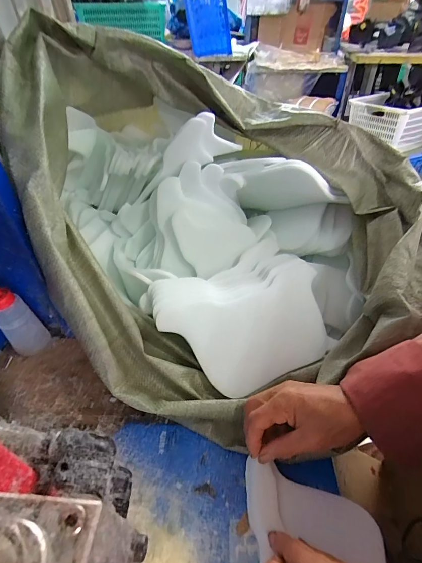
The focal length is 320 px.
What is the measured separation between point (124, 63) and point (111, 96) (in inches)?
3.92

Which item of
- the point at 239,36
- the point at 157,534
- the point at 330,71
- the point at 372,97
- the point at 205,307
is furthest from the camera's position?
the point at 239,36

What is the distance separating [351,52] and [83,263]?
2494mm

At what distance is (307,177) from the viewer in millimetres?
518

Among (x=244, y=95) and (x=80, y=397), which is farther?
(x=244, y=95)

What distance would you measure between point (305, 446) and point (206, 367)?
0.157m

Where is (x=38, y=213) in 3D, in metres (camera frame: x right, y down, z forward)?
(-0.185, -0.071, 0.359)

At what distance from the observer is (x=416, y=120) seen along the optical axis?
1.751 metres

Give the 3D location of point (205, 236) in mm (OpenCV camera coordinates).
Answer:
(-9, -71, 532)

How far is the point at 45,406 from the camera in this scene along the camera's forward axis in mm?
442

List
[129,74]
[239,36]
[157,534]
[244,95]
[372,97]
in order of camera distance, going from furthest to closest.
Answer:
1. [239,36]
2. [372,97]
3. [244,95]
4. [129,74]
5. [157,534]

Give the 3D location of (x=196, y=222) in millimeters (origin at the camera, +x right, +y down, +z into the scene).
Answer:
(-22, -92, 525)

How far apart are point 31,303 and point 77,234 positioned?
0.176 m

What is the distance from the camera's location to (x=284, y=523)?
31.6 centimetres

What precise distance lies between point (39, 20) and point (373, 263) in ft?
1.849

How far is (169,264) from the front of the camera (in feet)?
1.727

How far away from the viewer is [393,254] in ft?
1.369

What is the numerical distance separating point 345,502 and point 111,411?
0.301 metres

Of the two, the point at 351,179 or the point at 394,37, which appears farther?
the point at 394,37

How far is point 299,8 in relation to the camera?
219.2cm

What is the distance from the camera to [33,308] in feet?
1.685

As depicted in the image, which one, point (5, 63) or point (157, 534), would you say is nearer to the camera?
point (157, 534)

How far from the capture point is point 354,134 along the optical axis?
558 mm
